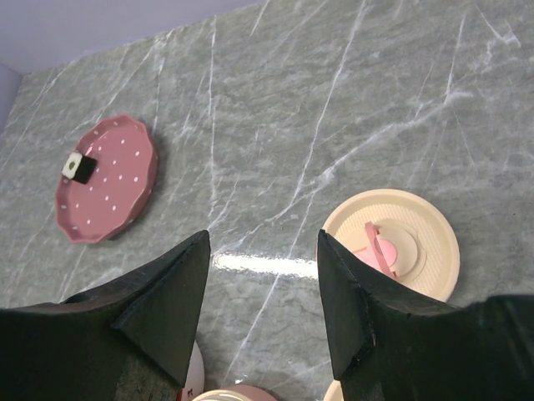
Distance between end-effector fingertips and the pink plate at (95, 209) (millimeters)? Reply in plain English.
The distance from the fingertips to the pink plate at (95, 209) is 407 mm.
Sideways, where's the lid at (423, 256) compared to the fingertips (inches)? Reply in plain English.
Centering the tool tip on the lid at (423, 256) calls for a sideways translation of 5.0 in to the right.
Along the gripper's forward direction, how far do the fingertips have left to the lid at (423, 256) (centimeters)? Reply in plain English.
To be level with the lid at (423, 256), the gripper must still advance 5.3 cm.
